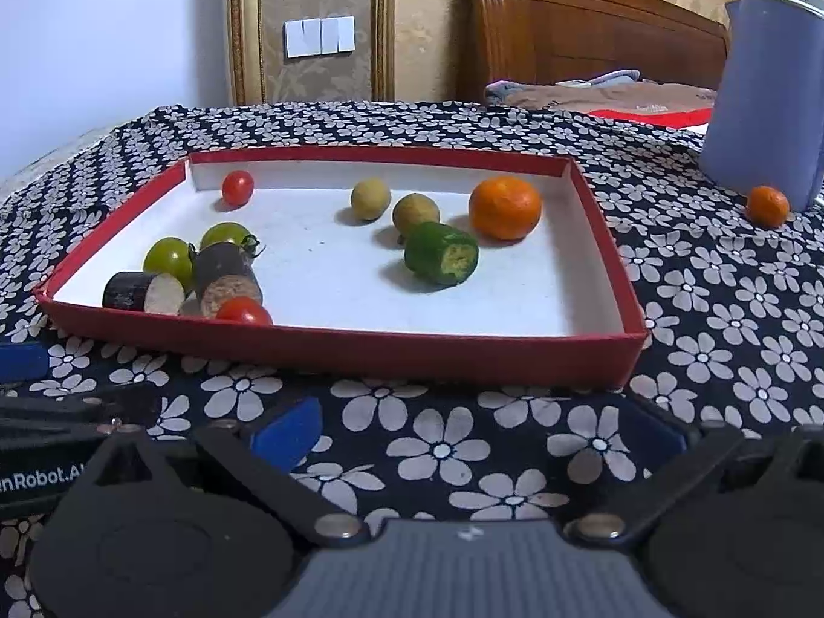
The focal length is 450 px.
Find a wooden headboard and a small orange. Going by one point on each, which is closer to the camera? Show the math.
Wooden headboard: at (538, 25), depth ≈ 119.7 cm
Small orange: at (505, 205), depth ≈ 26.3 cm
Depths: 26.3 < 119.7
Closer: small orange
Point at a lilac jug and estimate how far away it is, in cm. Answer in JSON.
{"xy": [774, 115], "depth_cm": 36.6}
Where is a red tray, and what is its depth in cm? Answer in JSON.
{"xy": [549, 309], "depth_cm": 23.3}
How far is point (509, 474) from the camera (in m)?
0.152
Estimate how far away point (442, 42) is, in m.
1.152
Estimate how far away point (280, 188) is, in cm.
33.2
